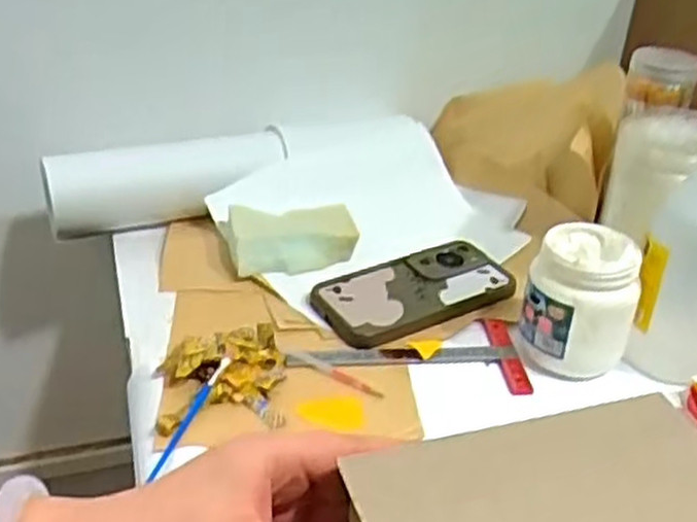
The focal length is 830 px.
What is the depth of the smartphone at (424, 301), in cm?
66.7
